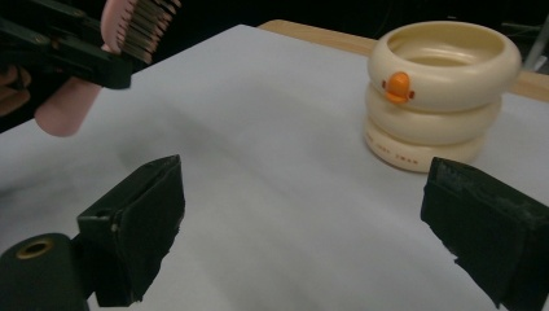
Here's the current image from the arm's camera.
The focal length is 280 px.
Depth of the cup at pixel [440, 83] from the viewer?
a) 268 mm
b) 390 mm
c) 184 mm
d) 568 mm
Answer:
c) 184 mm
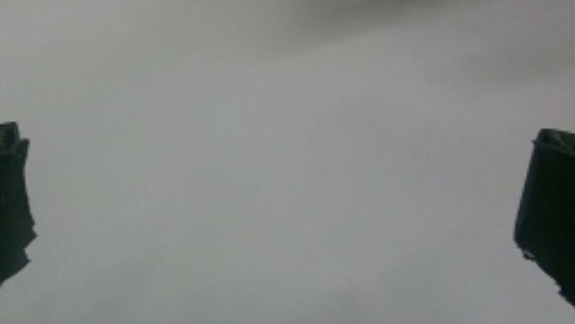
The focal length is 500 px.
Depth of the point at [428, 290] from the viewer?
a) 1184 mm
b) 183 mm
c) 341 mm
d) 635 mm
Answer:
b) 183 mm
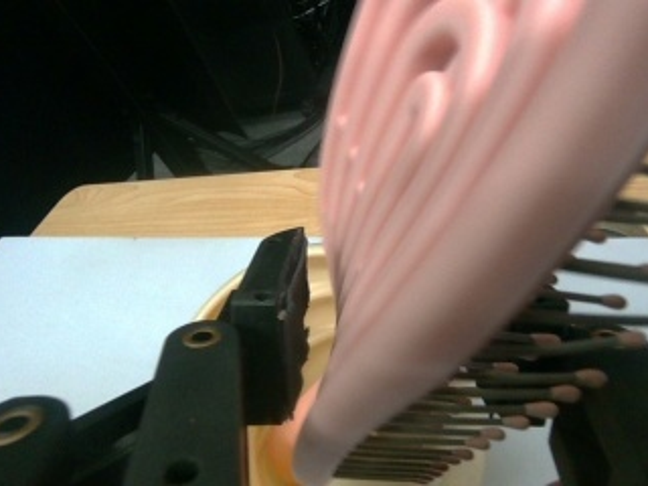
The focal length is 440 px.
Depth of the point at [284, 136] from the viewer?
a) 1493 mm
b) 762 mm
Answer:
a) 1493 mm
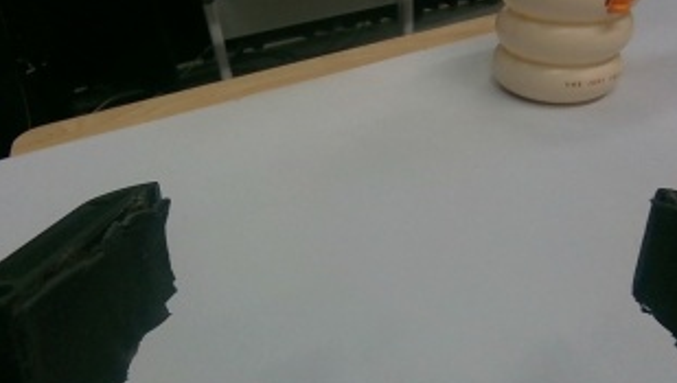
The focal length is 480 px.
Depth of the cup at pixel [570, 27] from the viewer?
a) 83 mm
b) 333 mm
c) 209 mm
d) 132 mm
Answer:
b) 333 mm
